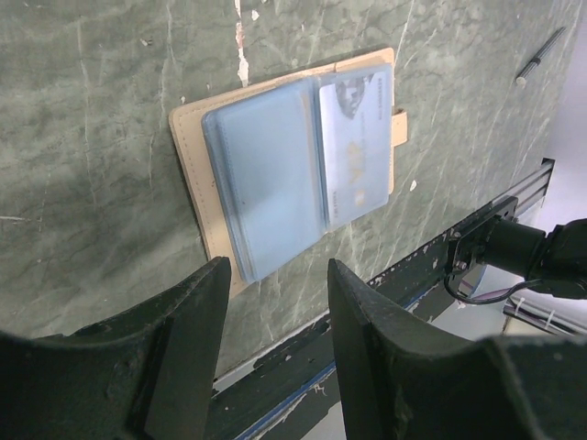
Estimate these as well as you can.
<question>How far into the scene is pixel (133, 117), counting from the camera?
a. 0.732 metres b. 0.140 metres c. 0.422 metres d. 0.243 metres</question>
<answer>b</answer>
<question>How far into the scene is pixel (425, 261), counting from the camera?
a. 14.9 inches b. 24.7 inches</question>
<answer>a</answer>
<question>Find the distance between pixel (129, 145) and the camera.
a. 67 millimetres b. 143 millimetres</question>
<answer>b</answer>
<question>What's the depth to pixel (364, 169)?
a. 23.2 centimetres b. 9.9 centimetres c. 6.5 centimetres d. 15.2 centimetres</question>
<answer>a</answer>
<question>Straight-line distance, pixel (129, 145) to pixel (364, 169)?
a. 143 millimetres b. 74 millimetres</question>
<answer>a</answer>
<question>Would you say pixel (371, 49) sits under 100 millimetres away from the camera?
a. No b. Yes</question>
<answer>a</answer>
